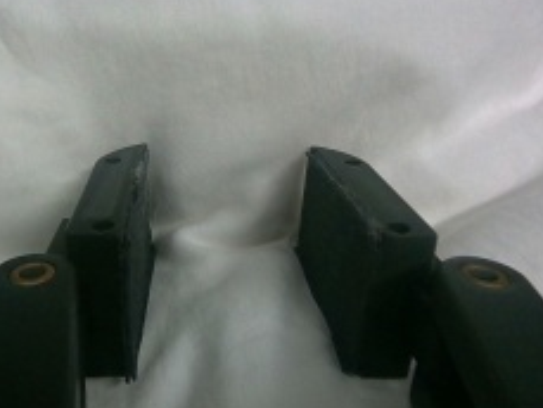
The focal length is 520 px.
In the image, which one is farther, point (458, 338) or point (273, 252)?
point (273, 252)

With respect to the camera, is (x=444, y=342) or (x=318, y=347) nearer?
(x=444, y=342)

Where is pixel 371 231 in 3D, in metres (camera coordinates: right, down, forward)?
(0.014, 0.004, 0.081)

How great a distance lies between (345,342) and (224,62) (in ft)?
0.200

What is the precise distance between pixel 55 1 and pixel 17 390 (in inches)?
3.24

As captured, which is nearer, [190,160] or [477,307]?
[477,307]

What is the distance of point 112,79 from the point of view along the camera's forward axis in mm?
106

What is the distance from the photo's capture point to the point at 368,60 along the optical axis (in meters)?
0.124

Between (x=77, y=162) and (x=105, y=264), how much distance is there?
0.133ft

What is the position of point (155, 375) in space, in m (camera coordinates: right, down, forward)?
(-0.021, 0.031, 0.091)

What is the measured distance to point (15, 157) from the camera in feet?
0.322

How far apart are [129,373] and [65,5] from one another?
0.075 metres

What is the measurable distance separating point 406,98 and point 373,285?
69mm

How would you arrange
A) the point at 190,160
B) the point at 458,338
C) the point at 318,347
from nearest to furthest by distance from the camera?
the point at 458,338 < the point at 318,347 < the point at 190,160

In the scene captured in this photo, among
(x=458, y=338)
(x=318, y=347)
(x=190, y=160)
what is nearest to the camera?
(x=458, y=338)

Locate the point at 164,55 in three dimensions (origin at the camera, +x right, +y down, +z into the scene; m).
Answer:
(-0.023, -0.032, 0.106)

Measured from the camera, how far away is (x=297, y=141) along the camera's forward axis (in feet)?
0.400

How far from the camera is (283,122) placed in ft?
0.389

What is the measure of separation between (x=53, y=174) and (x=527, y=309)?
8.5cm

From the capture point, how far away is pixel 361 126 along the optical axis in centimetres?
13.2

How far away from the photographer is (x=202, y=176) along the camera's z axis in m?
0.117

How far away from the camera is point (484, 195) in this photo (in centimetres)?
16.2

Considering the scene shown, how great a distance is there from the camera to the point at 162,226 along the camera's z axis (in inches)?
4.77
